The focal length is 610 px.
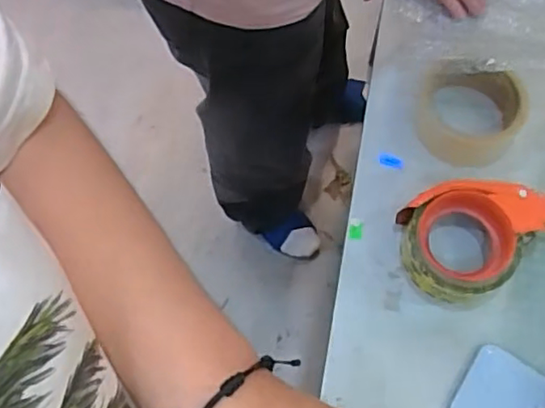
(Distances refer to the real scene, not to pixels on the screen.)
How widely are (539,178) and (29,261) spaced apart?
1.712ft

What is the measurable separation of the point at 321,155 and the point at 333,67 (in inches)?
10.05

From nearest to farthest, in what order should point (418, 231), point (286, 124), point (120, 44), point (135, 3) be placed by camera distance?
1. point (418, 231)
2. point (286, 124)
3. point (135, 3)
4. point (120, 44)

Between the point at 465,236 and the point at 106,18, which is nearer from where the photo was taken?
the point at 465,236

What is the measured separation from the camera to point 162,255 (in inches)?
11.38

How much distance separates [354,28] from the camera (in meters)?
1.545

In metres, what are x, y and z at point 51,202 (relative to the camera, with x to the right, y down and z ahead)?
(-0.099, -0.001, 0.278)

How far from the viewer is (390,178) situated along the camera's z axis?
1.913ft

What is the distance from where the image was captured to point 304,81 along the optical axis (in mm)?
697

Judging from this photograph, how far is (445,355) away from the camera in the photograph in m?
0.521

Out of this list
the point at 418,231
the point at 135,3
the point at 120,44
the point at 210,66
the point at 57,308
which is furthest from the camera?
the point at 120,44

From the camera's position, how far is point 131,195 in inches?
12.32

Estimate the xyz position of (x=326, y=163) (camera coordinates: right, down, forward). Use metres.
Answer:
(0.122, -0.092, 1.372)

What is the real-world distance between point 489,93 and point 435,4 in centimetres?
12.0

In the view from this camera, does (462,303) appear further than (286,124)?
No

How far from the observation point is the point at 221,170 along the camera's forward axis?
1.009 m

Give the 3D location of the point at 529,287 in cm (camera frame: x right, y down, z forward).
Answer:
(23.2, 7.5, 54.4)

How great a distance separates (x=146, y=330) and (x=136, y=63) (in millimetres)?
1596

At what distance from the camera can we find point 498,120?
60.6 cm

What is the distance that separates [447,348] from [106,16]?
4.656 feet

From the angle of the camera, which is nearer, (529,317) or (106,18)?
(529,317)

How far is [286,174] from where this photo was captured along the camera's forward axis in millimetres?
963

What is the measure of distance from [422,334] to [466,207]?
0.384ft
